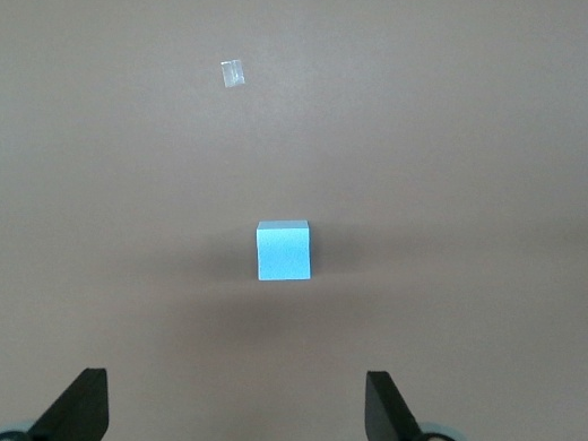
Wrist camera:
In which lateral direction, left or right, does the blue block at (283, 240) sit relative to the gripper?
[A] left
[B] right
[B]
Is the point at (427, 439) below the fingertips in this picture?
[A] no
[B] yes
[B]
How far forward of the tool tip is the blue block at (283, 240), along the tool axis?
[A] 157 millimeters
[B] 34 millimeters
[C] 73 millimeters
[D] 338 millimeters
[D]
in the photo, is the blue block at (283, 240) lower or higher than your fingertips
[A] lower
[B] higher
[B]
